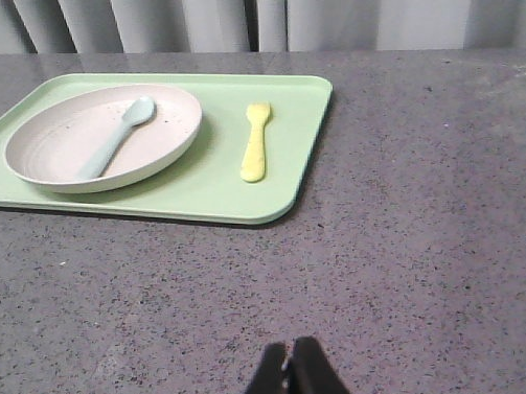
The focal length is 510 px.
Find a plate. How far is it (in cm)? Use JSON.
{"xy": [52, 145], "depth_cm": 54.7}
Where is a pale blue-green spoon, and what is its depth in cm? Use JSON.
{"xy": [140, 112], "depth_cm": 57.3}
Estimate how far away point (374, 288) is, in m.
0.365
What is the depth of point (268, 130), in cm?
54.3
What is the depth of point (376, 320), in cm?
34.4
